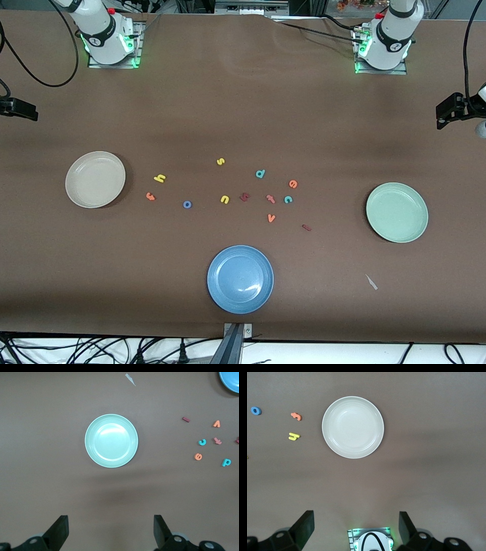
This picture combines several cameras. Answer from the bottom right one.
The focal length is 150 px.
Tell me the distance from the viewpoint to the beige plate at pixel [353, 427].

19.0 in.

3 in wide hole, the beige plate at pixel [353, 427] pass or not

No.

